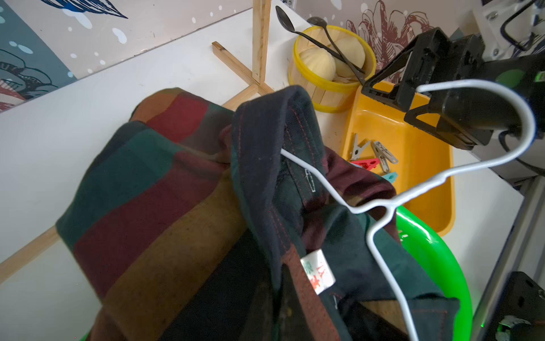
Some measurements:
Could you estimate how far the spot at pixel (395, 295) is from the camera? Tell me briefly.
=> The camera sees the spot at pixel (395, 295) at a depth of 12.3 cm.
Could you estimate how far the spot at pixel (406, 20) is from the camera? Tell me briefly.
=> The camera sees the spot at pixel (406, 20) at a depth of 41.2 cm.
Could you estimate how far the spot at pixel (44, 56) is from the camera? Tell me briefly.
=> The camera sees the spot at pixel (44, 56) at a depth of 34.4 cm.
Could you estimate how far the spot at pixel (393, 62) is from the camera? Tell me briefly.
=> The camera sees the spot at pixel (393, 62) at a depth of 20.8 cm.
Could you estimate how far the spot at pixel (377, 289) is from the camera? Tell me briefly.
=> The camera sees the spot at pixel (377, 289) at a depth of 12.4 cm.
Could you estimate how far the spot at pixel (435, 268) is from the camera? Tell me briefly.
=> The camera sees the spot at pixel (435, 268) at a depth of 20.9 cm.
